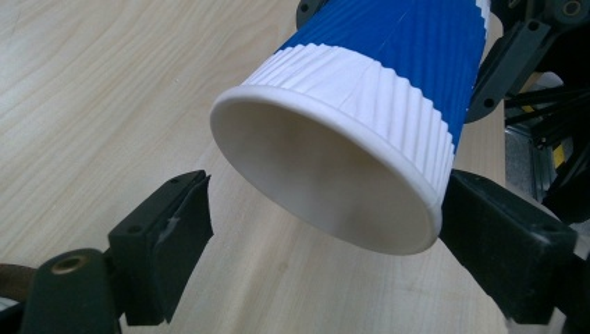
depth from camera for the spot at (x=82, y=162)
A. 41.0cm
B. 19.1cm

B

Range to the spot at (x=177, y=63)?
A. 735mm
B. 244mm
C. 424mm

B

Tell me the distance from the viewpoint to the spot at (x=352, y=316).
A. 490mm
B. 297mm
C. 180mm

C

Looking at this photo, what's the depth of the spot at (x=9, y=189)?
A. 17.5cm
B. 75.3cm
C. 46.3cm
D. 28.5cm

A

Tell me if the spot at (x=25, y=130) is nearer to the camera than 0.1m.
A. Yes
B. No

B

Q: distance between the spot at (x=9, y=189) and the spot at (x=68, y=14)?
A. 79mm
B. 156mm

B

